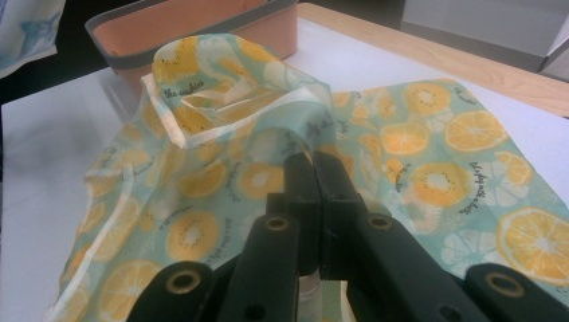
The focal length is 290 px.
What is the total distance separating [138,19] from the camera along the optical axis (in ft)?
1.419

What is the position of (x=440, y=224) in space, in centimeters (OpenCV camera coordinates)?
(11.8, 4.8, 21.9)

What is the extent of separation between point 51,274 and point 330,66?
385mm

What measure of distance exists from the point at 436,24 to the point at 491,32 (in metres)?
0.280

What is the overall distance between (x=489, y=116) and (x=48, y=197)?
1.460 ft

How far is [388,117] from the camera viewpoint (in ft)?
1.017

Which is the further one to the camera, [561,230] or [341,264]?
[561,230]

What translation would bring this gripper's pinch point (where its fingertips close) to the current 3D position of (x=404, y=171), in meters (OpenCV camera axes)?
(0.099, 0.003, 0.148)

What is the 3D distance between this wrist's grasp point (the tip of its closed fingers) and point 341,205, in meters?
0.036

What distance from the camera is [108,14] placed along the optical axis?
40.6cm

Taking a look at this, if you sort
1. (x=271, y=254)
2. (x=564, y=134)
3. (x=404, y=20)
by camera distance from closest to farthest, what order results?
(x=271, y=254) < (x=564, y=134) < (x=404, y=20)

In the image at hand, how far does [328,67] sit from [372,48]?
0.080m

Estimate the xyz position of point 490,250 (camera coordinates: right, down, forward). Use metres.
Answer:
(0.141, 0.061, 0.197)

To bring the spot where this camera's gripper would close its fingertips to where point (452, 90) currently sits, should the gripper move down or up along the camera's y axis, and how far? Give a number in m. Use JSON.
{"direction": "up", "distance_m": 0.081}

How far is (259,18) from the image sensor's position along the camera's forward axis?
36.7 cm

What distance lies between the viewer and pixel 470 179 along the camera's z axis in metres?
0.237

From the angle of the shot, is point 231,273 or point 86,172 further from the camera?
point 86,172

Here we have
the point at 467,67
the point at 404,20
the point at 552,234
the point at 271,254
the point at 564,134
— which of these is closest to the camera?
the point at 271,254

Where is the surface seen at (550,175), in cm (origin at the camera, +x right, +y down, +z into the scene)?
(22.9, 1.2, 24.9)

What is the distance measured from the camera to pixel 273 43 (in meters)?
0.408

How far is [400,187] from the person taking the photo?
0.819 ft

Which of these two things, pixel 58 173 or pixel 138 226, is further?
pixel 58 173

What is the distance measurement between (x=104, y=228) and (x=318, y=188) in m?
0.221

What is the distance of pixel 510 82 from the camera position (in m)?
0.362

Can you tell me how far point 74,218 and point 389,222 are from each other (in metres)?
0.314

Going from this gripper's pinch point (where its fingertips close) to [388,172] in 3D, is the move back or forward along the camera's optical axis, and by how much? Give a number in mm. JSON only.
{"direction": "forward", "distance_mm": 150}

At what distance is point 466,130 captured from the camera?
27.0 centimetres
